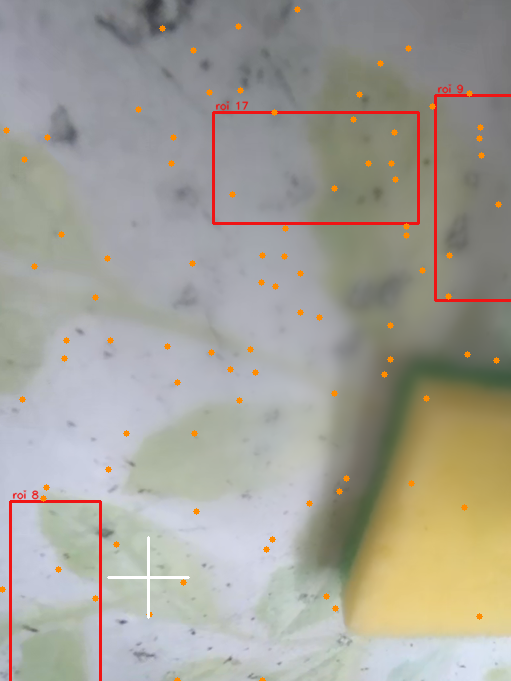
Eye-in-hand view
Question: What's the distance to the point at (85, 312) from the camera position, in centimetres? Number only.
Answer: 11.1

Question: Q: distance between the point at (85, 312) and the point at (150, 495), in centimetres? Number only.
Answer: 4.5

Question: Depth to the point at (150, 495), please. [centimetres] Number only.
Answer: 12.9

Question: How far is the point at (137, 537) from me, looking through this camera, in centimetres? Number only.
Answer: 13.5

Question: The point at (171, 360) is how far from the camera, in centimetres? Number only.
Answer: 11.5

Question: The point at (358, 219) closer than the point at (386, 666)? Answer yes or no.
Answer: yes

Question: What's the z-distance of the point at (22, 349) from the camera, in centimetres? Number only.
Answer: 11.4

